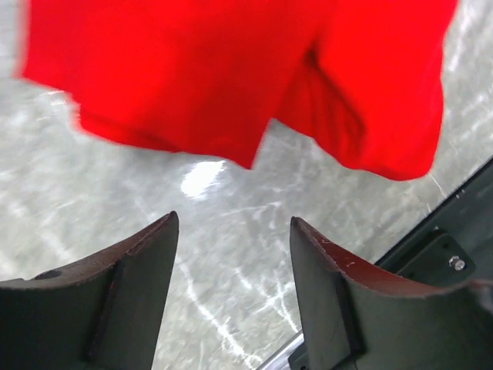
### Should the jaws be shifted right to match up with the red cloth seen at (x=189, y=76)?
no

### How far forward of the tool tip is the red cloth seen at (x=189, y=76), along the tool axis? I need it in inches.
2.3

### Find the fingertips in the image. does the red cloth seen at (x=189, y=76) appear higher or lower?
higher

